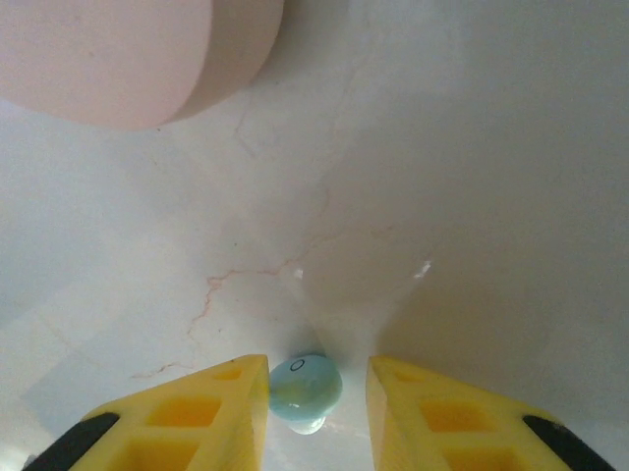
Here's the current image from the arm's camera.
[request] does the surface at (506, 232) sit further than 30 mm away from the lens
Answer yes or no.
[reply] Yes
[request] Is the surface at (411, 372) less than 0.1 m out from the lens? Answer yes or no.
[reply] Yes
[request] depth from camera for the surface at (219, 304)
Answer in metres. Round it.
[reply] Roughly 0.11 m
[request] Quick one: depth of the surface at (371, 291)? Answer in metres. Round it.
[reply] Roughly 0.08 m
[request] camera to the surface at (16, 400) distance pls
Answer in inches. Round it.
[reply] Roughly 10 in
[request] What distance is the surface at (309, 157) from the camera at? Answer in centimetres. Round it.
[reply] Roughly 7 cm
